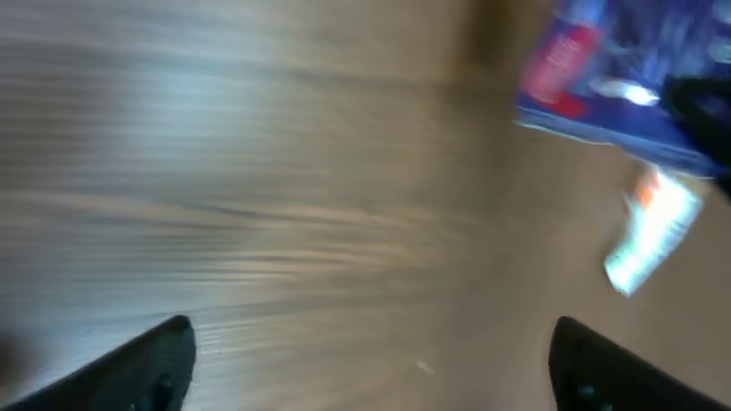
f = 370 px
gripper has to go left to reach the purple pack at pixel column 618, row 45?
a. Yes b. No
b
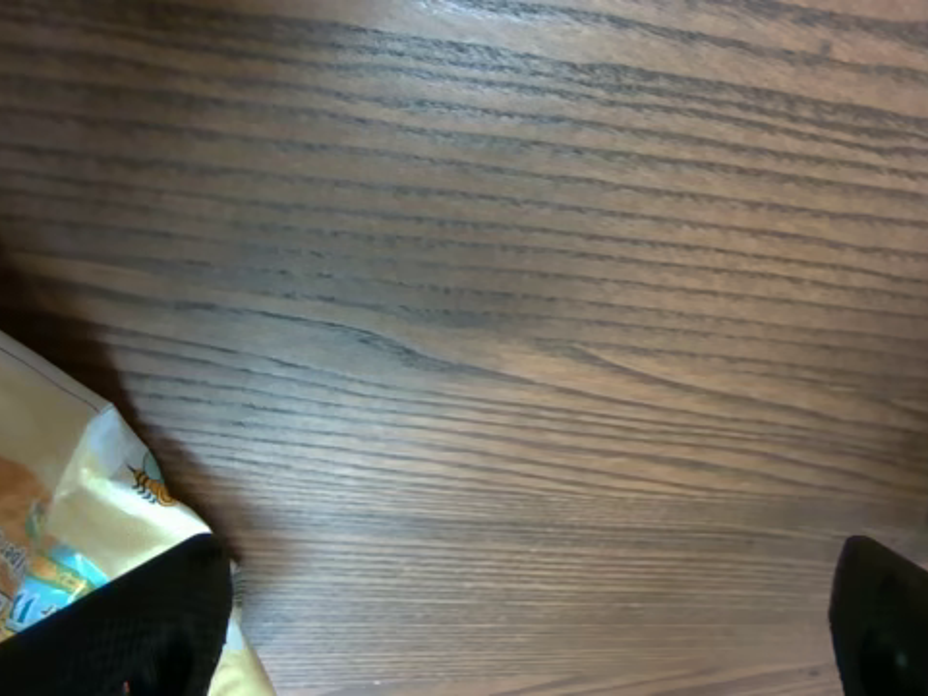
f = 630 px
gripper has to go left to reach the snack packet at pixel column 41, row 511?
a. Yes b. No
a
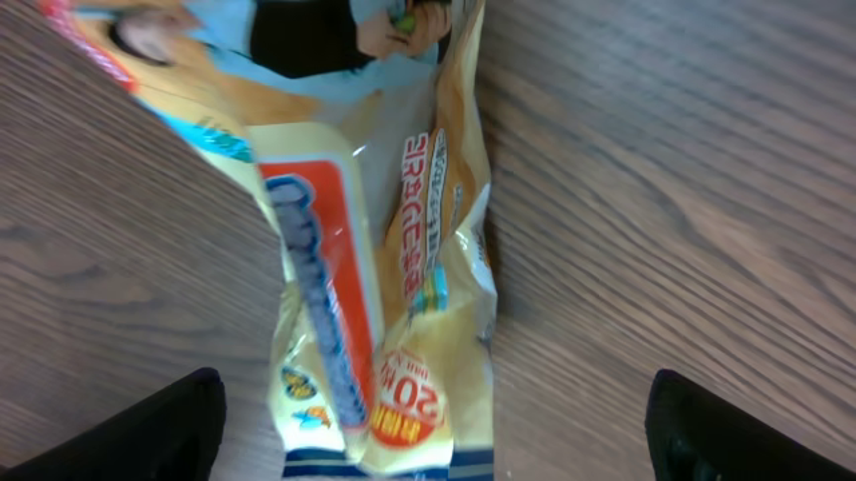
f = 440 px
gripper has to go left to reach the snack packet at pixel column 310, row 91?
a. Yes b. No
a
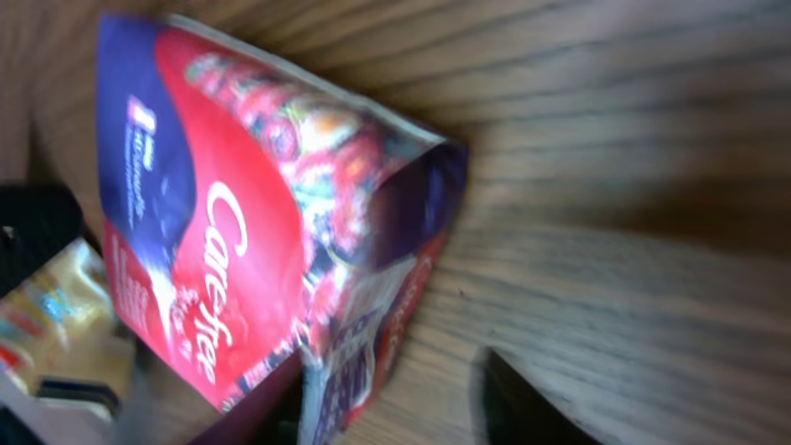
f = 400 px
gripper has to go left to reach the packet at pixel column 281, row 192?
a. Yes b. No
a
